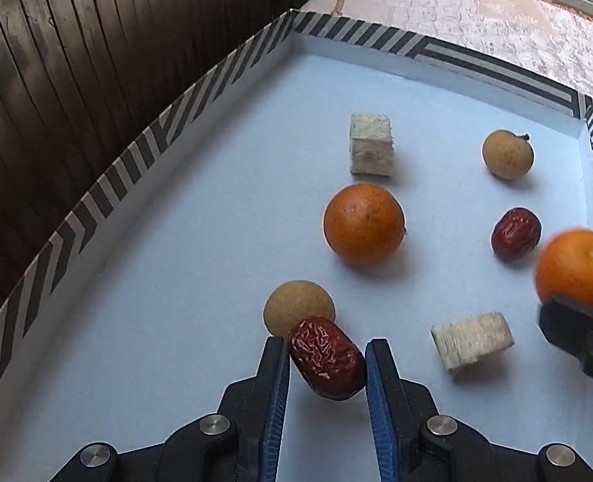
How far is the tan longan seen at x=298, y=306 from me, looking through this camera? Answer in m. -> I'd estimate 0.133 metres.
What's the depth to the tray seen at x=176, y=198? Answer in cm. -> It's roughly 19.0 centimetres from the lens.
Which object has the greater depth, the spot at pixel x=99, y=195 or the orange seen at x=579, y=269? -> The spot at pixel x=99, y=195 lies farther out.
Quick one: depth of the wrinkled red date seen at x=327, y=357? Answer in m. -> It's about 0.112 metres away.
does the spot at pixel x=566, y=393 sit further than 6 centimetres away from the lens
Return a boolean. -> true
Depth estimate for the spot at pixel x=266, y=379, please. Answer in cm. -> It's 9.6 centimetres away.
